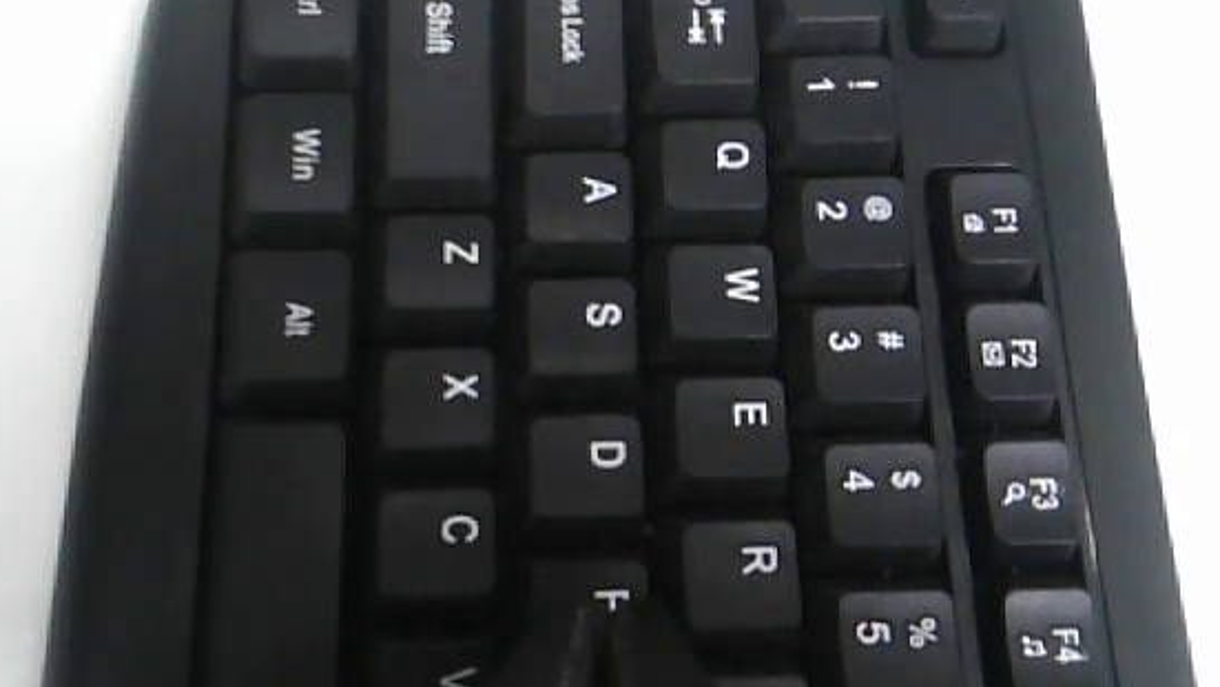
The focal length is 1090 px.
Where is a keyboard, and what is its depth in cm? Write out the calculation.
Pixel: (678, 275)
Edge pixels: (71, 476), (1156, 476)
Size in the image = 1156 - 71 = 1085 px
Actual size ~ 14.2 cm
Depth = focal length * actual size / size in the image = 1090 * 14.2 / 1085 = 14.3 cm
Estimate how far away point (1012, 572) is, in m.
0.139
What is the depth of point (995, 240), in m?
0.149
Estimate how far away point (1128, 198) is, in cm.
17.8
